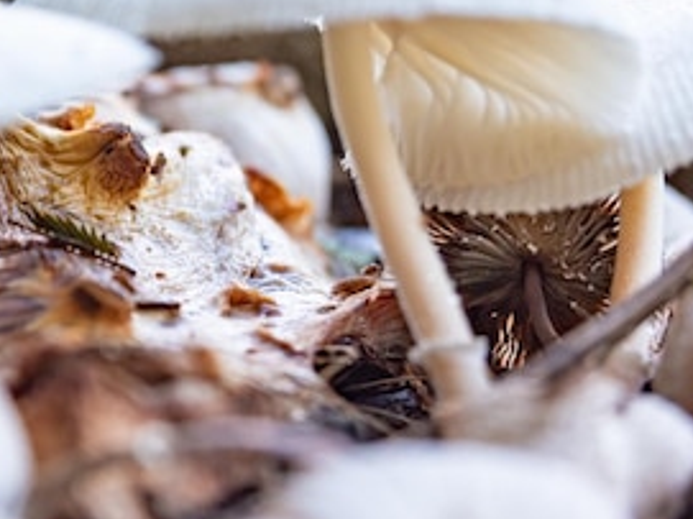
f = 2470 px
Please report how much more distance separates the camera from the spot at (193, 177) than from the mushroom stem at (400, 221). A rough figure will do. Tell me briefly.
About 2 in.

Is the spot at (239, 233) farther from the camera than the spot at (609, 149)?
yes

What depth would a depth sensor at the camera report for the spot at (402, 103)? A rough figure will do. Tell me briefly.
Maybe 10 in.

